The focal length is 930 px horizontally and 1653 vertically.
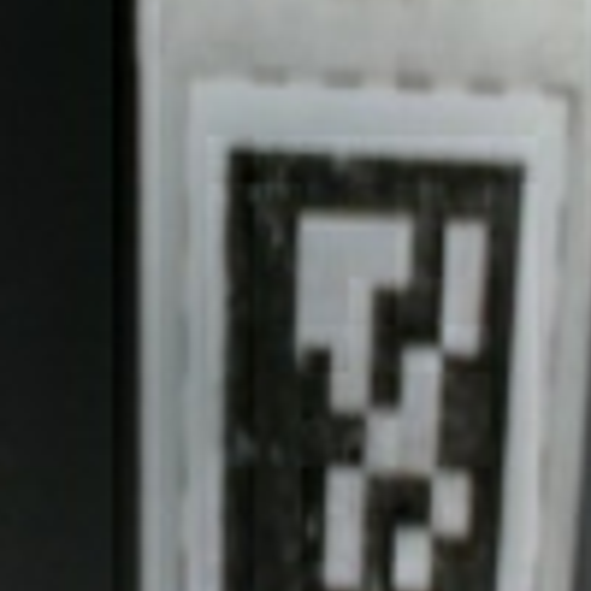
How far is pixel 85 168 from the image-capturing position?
101 mm

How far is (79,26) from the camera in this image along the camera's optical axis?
0.324 feet

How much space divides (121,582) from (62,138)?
2.9 cm

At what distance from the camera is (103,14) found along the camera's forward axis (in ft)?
0.324

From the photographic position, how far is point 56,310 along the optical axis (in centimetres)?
10.2

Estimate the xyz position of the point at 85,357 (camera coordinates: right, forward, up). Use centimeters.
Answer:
(-2.3, 10.3, -0.4)

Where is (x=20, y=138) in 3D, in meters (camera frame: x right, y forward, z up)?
(-0.030, 0.100, 0.009)

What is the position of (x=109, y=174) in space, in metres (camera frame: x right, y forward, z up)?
(-0.020, 0.101, 0.007)

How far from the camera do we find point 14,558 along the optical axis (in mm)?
105

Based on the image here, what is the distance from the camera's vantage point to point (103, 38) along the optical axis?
9.9 cm

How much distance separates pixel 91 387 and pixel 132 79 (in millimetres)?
20

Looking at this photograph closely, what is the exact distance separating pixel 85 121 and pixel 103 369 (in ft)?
0.051

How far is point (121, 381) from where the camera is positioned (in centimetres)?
10.4

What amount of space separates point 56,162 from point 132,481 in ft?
0.072

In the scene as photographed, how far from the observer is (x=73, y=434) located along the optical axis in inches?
4.10

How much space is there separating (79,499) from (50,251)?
1.6cm

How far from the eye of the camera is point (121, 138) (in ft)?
0.330
